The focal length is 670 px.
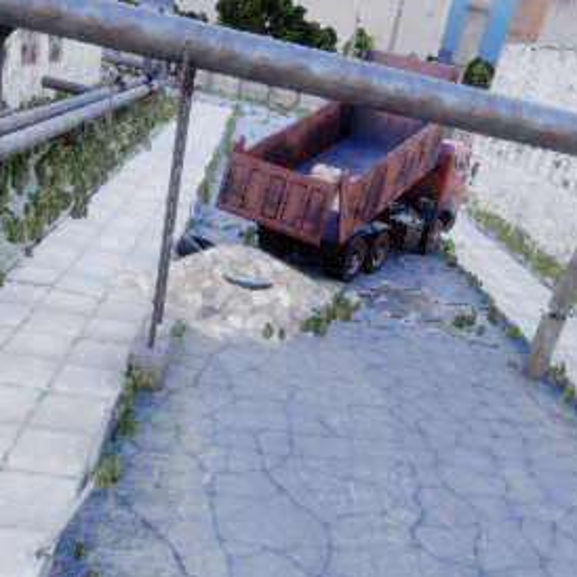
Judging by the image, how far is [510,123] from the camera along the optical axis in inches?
380

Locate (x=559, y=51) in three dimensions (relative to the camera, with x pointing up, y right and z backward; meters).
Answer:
(10.06, 11.70, -29.57)

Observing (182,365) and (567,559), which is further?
(182,365)

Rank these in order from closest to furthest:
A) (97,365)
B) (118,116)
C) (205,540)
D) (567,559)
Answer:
(205,540)
(567,559)
(97,365)
(118,116)

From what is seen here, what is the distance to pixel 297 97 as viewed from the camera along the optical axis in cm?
6858

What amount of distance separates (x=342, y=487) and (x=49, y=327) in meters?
6.15

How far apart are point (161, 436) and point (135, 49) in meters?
5.23

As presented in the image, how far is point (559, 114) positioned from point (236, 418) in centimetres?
652

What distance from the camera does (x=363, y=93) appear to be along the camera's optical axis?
9488 millimetres

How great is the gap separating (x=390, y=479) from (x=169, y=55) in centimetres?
659

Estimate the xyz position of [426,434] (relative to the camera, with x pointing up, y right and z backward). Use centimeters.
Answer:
(-249, 235, -1109)

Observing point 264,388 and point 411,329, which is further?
point 411,329

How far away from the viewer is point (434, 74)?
781 inches

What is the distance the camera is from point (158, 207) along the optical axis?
71.3 ft

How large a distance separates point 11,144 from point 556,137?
52.0 ft

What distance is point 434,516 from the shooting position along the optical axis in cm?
892

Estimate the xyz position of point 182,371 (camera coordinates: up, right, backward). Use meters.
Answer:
(-1.46, -1.80, -11.54)

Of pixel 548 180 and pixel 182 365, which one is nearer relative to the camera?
pixel 182 365

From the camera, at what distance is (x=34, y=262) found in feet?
49.4

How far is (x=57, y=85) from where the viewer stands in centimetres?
3743

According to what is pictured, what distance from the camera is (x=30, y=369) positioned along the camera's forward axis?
1059 cm

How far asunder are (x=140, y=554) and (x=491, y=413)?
24.7 feet

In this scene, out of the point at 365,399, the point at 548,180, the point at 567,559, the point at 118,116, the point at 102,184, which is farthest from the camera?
the point at 118,116
